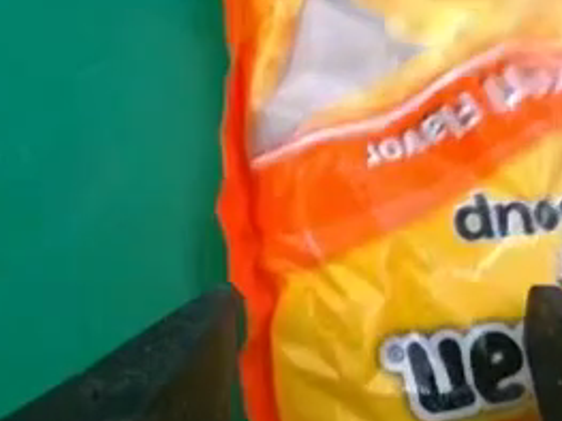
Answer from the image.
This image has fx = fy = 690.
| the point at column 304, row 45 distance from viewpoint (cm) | 12.6 |
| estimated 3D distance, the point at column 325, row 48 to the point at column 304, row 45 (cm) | 0.4 |
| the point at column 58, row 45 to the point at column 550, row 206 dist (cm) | 10.2 |
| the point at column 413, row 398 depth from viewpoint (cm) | 10.5 |
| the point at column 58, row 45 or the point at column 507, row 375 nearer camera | point at column 507, row 375 |
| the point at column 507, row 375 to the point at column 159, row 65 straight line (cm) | 9.3 |
